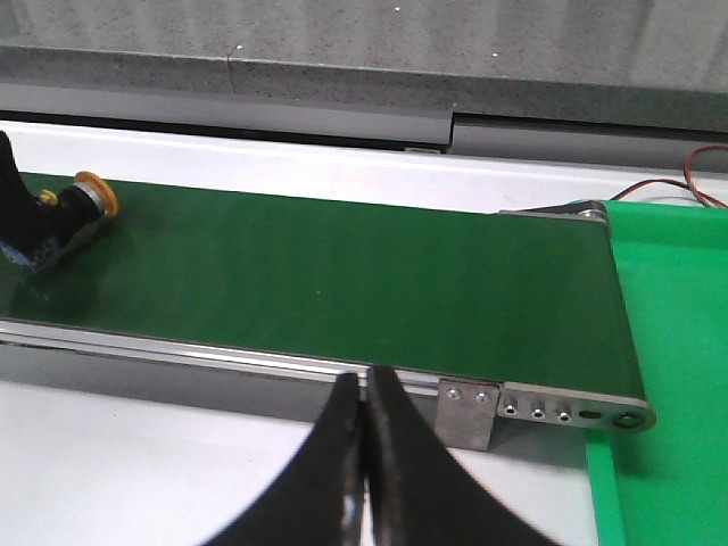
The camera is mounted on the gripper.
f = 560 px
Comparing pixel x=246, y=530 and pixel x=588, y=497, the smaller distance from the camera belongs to pixel x=246, y=530.
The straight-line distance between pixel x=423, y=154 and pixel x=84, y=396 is 35.8 centimeters.
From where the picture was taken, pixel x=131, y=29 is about 56.7 centimeters away.
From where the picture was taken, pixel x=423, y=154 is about 54.9 centimeters away.
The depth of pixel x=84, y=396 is 36.0 centimeters.
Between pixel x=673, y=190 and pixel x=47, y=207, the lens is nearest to pixel x=47, y=207.
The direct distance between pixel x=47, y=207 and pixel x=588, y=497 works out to 35.3 centimeters.
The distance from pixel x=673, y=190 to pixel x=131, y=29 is 53.9 centimeters.
